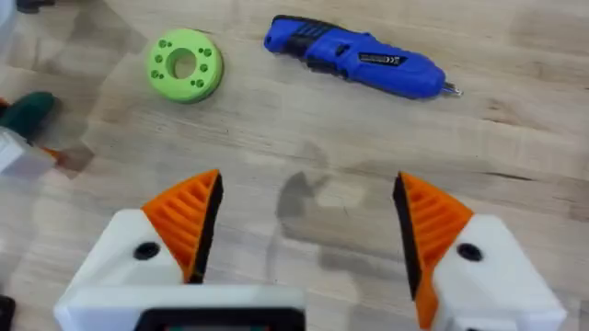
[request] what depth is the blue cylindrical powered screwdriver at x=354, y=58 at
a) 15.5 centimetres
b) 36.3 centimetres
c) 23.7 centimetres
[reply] b
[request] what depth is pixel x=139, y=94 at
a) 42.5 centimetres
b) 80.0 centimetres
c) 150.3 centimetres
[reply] a
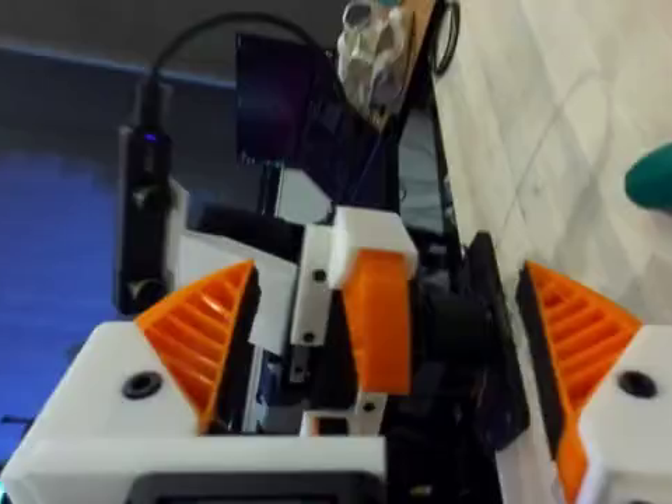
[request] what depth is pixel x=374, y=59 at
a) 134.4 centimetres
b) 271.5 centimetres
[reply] a
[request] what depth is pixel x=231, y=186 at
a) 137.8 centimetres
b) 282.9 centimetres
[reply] b
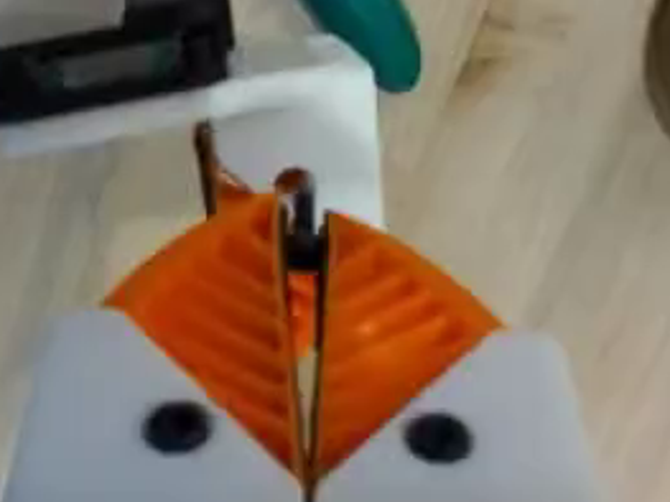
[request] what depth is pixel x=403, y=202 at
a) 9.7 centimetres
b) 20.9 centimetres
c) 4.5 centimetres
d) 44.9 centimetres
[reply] d
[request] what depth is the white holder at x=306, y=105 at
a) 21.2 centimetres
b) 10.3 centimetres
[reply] a
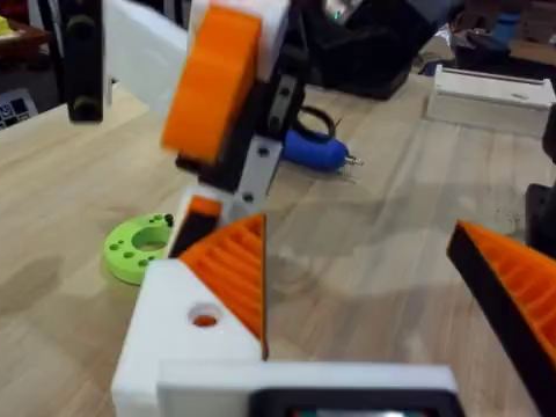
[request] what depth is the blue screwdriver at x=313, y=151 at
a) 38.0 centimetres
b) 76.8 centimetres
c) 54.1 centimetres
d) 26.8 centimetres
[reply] c
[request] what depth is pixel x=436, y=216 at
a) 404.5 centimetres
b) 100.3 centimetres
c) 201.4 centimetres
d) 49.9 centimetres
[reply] d
